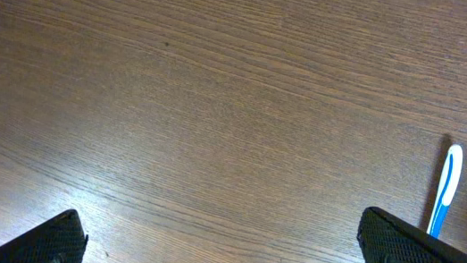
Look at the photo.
The toothbrush located at (453, 164) lies to the gripper's right.
The toothbrush located at (453, 164) lies ahead of the gripper tips, along the gripper axis, by one hundred twenty-two millimetres.
